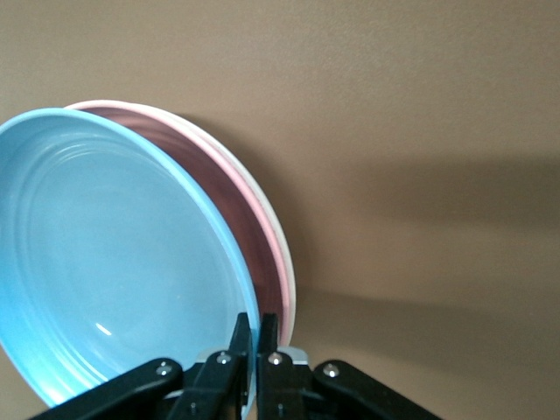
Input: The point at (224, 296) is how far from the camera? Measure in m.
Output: The camera is 0.161 m from the point at (224, 296).
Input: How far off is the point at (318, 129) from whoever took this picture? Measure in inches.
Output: Estimated at 6.7 in.
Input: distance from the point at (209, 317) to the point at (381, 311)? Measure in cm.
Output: My estimate is 9.1 cm.
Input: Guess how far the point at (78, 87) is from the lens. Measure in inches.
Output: Maybe 8.6 in.
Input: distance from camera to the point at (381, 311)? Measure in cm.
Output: The point at (381, 311) sits about 18.3 cm away.
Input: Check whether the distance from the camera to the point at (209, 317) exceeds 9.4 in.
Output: No
